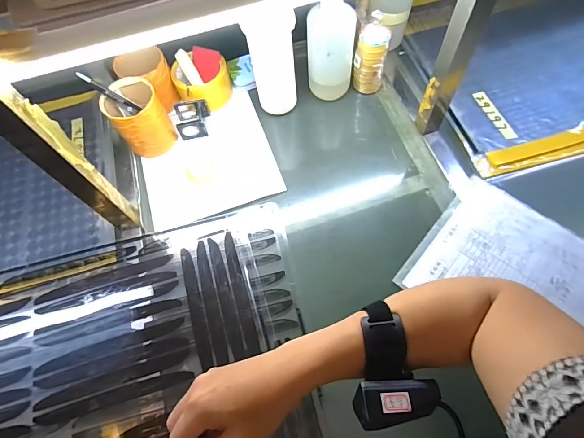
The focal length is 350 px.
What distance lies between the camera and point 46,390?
45.0 centimetres

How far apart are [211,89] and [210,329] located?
403 millimetres

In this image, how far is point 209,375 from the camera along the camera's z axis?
0.311m

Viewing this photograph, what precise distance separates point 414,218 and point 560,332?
0.265 meters

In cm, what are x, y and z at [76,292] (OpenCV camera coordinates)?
(-30.5, 10.4, 49.9)

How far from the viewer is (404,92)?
63.5 centimetres

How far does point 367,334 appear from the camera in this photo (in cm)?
31.1

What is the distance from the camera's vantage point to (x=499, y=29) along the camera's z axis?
0.646m

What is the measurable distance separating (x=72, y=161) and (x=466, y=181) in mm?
536

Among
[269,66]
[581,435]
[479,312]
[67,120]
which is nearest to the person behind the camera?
[581,435]

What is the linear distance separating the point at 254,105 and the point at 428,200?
0.338 meters

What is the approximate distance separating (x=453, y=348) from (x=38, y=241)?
584mm

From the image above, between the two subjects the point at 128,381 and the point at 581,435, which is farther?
the point at 128,381

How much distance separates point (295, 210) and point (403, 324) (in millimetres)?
266

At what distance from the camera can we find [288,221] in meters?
0.530

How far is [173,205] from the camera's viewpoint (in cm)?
55.9

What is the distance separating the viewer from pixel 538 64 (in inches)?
24.78

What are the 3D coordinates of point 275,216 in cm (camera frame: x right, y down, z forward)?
(-2.5, -0.4, 53.6)

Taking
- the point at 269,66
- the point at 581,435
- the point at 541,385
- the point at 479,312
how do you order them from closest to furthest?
the point at 581,435 < the point at 541,385 < the point at 479,312 < the point at 269,66

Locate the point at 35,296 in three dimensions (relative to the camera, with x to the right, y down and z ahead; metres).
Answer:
(-0.364, 0.110, 0.500)

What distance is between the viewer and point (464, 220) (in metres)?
0.514

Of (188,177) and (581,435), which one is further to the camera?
(188,177)

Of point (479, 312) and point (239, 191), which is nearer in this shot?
point (479, 312)
